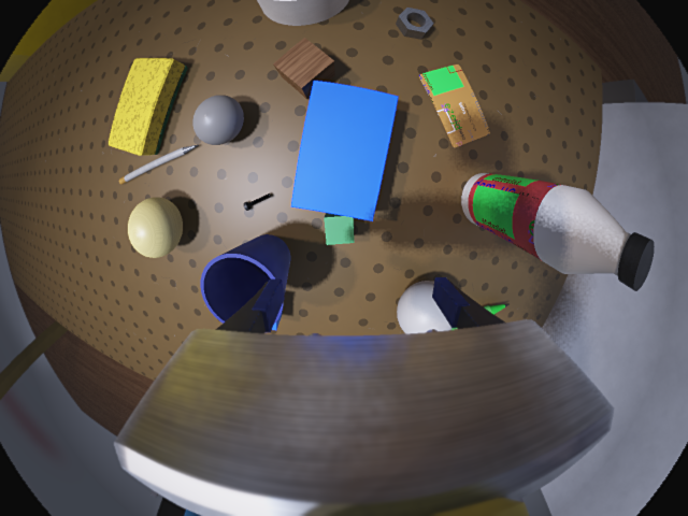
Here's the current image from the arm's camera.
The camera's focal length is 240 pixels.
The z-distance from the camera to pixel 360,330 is 0.296 meters.
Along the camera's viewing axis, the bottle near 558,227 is 0.107 meters out.
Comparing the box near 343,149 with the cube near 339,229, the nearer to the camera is the box.
